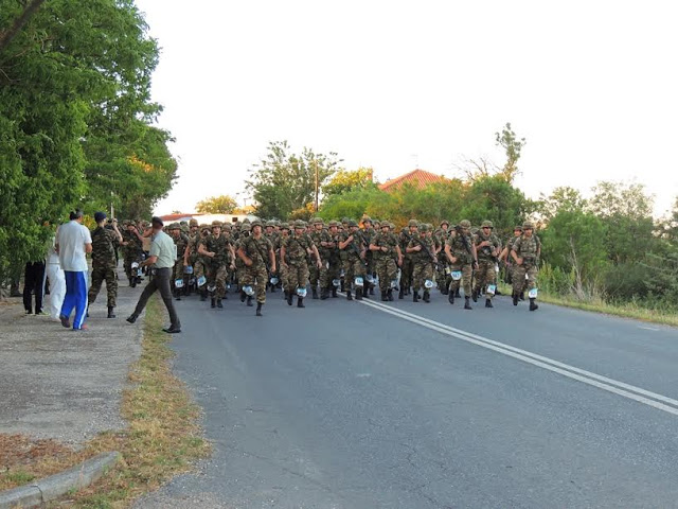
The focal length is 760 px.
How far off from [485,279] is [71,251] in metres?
9.45

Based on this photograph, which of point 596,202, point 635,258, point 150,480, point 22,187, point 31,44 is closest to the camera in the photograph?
point 150,480

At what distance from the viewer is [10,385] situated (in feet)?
23.9

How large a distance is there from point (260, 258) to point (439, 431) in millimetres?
9757

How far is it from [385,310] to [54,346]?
23.9 ft

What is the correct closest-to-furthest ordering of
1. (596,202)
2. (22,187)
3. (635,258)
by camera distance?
1. (22,187)
2. (635,258)
3. (596,202)

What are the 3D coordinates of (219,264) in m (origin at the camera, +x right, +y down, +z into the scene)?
(-2.70, 0.23, 17.11)

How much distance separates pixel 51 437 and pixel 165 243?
21.2 ft

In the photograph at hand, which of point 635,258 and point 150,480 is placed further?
point 635,258

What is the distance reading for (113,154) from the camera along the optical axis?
24.1 metres

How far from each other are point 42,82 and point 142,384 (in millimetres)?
3447

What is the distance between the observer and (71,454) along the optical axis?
16.7 feet

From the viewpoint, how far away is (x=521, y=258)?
1647 centimetres

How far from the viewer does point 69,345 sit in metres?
9.85

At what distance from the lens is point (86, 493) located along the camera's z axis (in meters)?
4.55

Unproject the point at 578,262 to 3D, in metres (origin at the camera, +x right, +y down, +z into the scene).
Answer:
(11.79, 0.39, 37.09)

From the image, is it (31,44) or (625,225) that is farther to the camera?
(625,225)

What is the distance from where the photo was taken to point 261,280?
15.2 m

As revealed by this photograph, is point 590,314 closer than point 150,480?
No

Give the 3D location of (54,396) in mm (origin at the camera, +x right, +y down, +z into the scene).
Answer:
(-2582, 1284, 6855)

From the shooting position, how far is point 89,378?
7.73 metres

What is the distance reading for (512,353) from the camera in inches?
378

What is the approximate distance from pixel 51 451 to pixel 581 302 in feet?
49.4
